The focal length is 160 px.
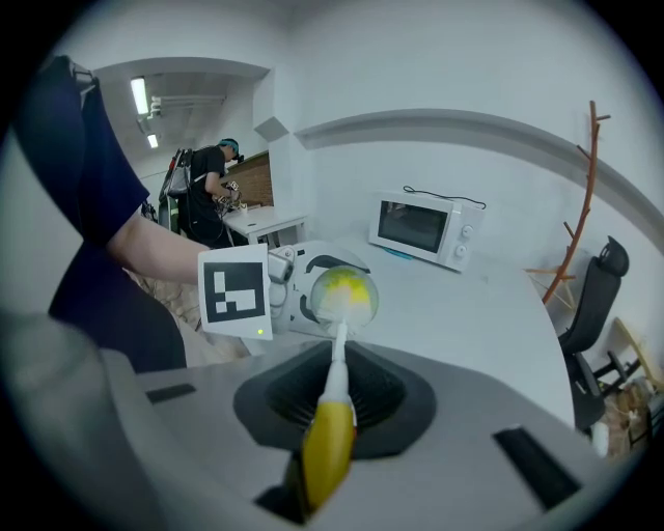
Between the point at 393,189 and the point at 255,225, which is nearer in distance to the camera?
the point at 393,189

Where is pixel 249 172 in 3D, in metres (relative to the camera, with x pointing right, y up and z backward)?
(-1.394, 1.457, -2.102)

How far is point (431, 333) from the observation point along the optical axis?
31.7 cm

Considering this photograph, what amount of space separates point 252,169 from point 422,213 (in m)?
2.541

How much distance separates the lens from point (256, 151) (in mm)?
1801

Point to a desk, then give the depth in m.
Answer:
[268,220], 1.238 m

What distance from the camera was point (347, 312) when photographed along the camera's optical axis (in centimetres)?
15.3

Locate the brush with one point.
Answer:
(330, 441)

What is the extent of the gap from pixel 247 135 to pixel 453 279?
296.7cm

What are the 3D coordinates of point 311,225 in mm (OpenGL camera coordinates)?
(-263, 401, -1590)

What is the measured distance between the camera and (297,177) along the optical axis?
130.9cm

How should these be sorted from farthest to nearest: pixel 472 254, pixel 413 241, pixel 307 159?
pixel 307 159 → pixel 472 254 → pixel 413 241

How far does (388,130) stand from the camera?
2.637 feet

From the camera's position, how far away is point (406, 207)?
55.4cm

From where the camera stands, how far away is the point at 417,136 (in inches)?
28.53

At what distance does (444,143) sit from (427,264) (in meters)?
0.735

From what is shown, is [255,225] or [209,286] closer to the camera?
[209,286]

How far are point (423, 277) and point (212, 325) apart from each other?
57.1 centimetres

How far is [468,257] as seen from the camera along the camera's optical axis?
1.530 feet
